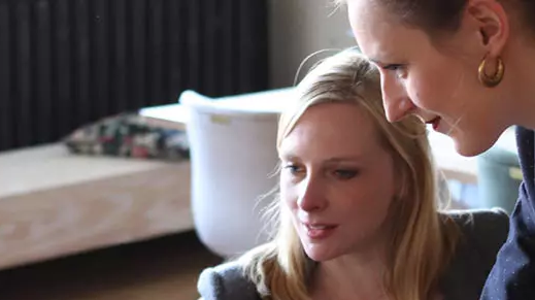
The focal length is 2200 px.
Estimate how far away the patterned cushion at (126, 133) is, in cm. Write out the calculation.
Edge pixels: (64, 139), (188, 147)
Real span ≈ 37.8 cm
Apparent span = √((188 - 64)² + (147 - 139)²) = 124 px
Depth = focal length · real span / apparent span = 2200 · 37.8 / 124 = 670.6 cm
